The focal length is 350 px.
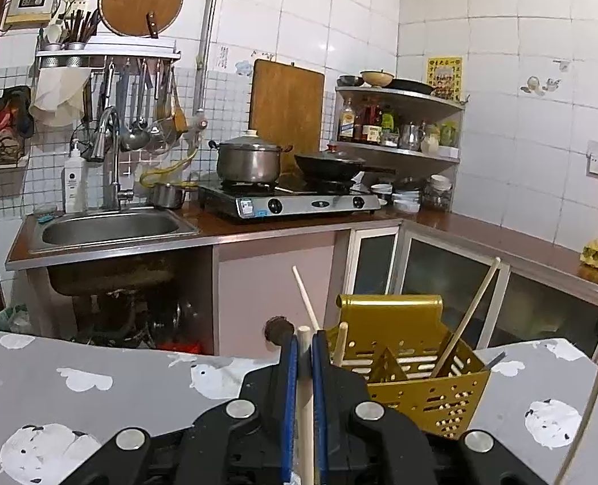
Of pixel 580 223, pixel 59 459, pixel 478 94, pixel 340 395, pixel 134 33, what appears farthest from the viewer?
pixel 478 94

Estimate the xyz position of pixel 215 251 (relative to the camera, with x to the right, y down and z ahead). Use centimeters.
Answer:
(-25.3, 2.5, 104.9)

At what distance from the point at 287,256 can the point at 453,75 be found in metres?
1.529

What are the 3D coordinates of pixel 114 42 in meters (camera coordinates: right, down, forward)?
(-0.719, -0.788, 1.077)

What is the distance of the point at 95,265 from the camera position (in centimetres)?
89.2

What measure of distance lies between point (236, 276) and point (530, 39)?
192.7 cm

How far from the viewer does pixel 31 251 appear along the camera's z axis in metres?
0.740

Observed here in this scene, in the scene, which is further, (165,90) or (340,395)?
(165,90)

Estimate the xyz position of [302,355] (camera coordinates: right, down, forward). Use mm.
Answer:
(1, 40, 119)

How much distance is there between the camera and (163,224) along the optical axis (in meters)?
1.131

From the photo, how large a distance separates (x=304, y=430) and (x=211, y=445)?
5.7cm

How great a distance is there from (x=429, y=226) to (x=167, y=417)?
136.8 centimetres

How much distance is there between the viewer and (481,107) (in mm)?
1705

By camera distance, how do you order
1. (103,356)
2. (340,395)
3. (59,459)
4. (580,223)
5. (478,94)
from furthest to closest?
(478,94) > (580,223) > (103,356) > (59,459) > (340,395)

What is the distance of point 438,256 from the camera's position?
1452 millimetres

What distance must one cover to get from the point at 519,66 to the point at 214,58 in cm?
157.8

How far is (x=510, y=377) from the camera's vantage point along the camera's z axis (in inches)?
17.10

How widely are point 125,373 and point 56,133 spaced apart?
117.7 cm

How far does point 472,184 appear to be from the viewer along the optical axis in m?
1.825

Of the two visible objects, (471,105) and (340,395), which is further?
(471,105)

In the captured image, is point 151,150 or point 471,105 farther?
point 471,105

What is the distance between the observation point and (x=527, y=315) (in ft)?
3.789

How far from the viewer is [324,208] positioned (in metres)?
1.354
